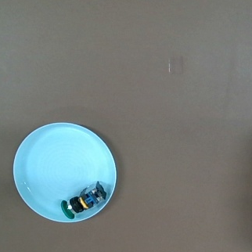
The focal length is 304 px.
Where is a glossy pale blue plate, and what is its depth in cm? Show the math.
Pixel: (46, 162)
Edge pixels: (13, 172), (117, 172)
Span in pixels = 117 - 13 = 104 px
Real span ≈ 18.7 cm
Depth = focal length * real span / span in pixels = 304 * 18.7 / 104 = 54.7 cm
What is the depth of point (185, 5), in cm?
49.8
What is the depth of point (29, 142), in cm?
54.4
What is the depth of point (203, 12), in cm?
50.1
